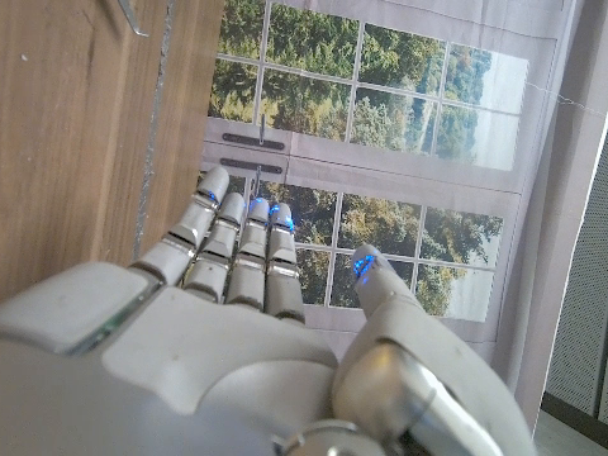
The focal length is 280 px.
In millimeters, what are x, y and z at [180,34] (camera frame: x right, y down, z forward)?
(-151, -216, 344)

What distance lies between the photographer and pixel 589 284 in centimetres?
117.0

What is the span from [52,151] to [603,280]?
1.629 m

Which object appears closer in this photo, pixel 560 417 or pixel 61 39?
pixel 61 39

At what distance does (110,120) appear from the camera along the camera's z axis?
0.215 m

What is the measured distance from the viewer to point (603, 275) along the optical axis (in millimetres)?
1138

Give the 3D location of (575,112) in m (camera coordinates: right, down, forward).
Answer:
(0.606, -0.238, 0.677)

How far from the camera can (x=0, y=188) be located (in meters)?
0.128

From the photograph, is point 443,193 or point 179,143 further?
point 443,193

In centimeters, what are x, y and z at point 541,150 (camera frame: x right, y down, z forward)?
(54.5, -16.5, 69.0)

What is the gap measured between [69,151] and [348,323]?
57.2 cm

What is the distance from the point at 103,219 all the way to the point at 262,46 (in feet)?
1.614

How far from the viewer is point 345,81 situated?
0.608 m

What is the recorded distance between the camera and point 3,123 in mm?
125

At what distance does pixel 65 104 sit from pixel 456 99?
2.325 ft

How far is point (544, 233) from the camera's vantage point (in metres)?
0.690

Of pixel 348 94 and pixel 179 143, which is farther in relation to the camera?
pixel 348 94

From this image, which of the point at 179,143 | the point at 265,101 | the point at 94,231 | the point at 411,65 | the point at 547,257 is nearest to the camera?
the point at 94,231

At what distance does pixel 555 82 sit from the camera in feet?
2.260

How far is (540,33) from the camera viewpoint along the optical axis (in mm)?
678

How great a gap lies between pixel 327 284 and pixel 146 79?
0.470 meters

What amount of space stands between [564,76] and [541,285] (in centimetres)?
44.5

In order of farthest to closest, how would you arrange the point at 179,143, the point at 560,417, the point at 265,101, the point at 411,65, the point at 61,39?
the point at 560,417
the point at 411,65
the point at 265,101
the point at 179,143
the point at 61,39
